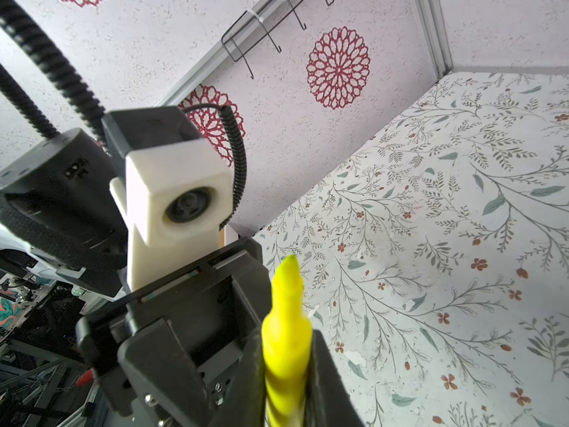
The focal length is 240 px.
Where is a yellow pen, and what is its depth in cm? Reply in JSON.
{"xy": [286, 328], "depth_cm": 6.7}
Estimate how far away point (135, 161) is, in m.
0.09
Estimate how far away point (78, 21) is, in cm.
46.5
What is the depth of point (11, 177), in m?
0.12
